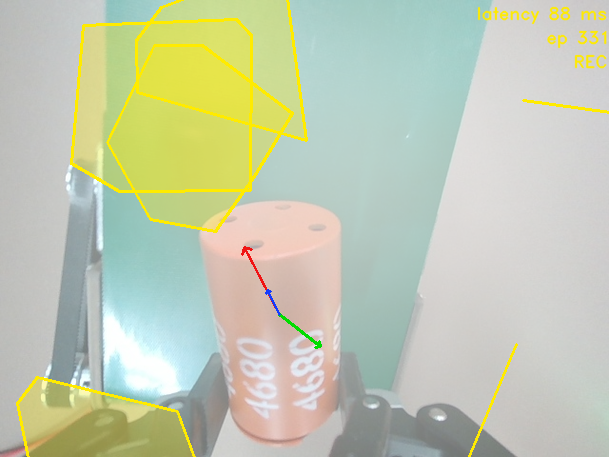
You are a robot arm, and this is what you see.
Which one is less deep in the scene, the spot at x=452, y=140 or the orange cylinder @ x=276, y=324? the orange cylinder @ x=276, y=324
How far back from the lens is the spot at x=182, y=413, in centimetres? approx. 11.1 cm
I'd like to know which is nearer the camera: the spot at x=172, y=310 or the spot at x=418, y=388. the spot at x=172, y=310
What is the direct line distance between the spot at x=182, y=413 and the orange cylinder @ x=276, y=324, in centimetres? approx. 4.1 cm
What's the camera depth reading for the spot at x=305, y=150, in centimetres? approx. 15.7 cm
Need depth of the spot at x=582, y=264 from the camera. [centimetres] approx. 27.8 cm
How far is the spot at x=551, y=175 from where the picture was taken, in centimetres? approx. 25.2 cm
